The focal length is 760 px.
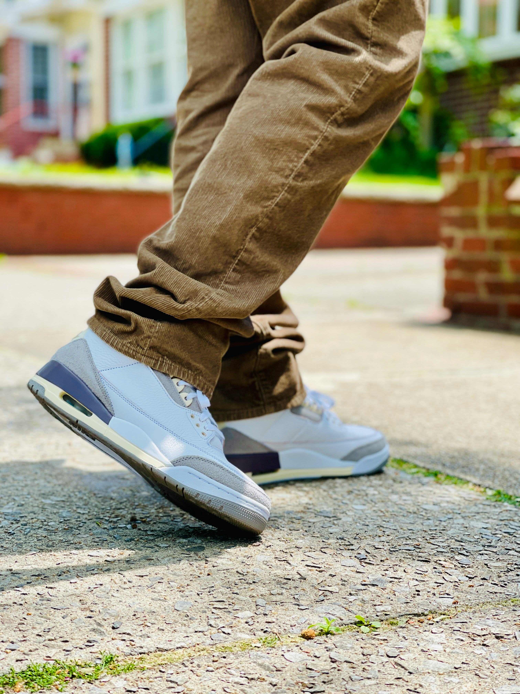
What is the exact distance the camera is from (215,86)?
1.46 meters

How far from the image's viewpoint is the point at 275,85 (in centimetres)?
121

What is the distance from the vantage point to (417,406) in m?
2.01

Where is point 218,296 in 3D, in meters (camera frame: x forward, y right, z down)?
(1.16, -0.06, -0.08)

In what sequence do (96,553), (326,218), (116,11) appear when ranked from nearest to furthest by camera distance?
(96,553) < (326,218) < (116,11)

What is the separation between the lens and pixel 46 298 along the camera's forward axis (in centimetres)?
414

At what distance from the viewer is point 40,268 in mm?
6172

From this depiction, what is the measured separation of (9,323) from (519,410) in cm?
219

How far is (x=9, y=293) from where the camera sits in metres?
4.36

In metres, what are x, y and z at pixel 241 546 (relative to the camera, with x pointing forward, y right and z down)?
(1.15, -0.03, 0.30)

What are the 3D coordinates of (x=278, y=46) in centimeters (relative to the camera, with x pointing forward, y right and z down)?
(125, 3, -49)

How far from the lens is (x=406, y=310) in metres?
4.03

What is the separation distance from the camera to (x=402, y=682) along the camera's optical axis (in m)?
0.80

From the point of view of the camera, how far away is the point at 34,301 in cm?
399

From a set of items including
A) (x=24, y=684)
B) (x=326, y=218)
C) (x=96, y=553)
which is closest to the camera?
(x=24, y=684)

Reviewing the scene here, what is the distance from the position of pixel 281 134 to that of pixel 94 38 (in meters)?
18.5

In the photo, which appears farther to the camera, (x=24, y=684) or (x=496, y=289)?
(x=496, y=289)

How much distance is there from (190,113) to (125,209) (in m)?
6.87

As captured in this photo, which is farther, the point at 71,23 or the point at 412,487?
the point at 71,23

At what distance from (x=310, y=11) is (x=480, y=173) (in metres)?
2.37

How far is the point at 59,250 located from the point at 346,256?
3105 millimetres

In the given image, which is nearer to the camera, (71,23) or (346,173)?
(346,173)

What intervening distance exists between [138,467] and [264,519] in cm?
20
